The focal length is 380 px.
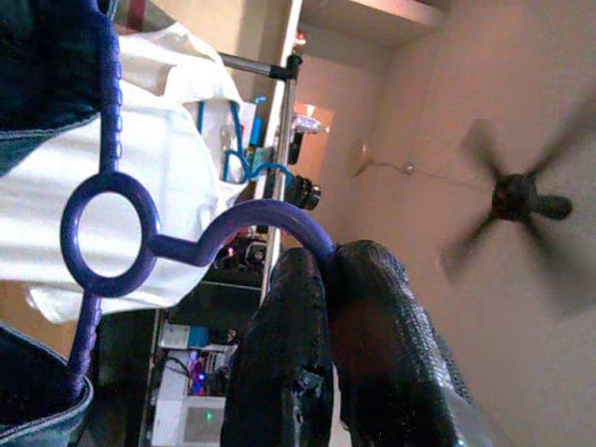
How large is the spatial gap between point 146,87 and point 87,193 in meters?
0.433

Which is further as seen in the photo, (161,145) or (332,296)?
(161,145)

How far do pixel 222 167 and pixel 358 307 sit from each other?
1.855ft

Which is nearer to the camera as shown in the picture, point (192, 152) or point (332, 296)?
point (332, 296)

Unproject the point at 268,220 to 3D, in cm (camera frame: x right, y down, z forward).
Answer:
(-0.7, 0.0, 9.0)

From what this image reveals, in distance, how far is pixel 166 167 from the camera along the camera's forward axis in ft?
1.662

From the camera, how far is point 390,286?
7.2cm

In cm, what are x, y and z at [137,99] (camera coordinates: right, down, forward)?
(-20.2, -15.2, 46.6)

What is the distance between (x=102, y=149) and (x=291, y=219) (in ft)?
0.240

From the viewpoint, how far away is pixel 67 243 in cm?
11.5

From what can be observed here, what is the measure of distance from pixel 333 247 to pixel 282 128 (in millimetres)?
621

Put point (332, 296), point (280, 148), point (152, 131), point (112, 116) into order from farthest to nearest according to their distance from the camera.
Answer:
point (280, 148) → point (152, 131) → point (112, 116) → point (332, 296)

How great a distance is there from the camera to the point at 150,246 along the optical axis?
101 mm

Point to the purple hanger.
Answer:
[107, 233]

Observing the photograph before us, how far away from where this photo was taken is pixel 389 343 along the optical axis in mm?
61

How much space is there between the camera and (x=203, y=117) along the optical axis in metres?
0.559

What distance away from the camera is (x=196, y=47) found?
49.4cm

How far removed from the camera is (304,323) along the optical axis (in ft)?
0.213
